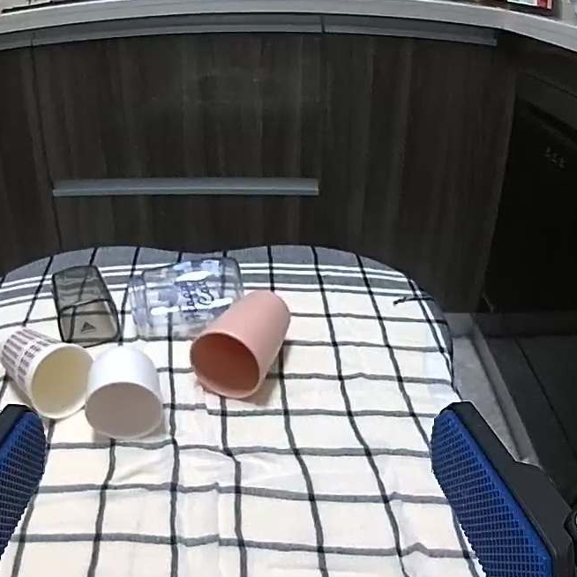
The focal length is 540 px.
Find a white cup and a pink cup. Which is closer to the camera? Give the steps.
White cup: at (123, 382), depth ≈ 43.6 cm
Pink cup: at (231, 358), depth ≈ 52.8 cm
Comparison: 43.6 < 52.8
Closer: white cup
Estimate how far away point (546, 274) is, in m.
0.875
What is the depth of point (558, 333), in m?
0.820
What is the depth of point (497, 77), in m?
0.989
